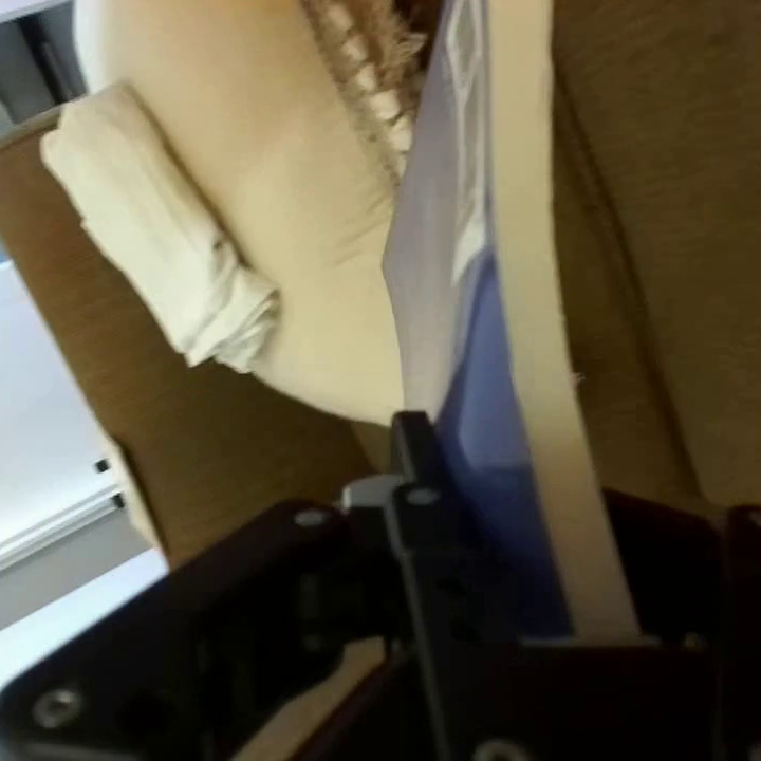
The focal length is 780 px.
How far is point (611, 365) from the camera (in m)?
0.501
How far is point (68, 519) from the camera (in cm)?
286.9
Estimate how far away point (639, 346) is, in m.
0.478
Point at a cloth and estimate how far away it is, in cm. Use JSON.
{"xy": [154, 230], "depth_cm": 51.3}
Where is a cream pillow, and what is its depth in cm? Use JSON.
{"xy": [220, 65], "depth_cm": 45.6}
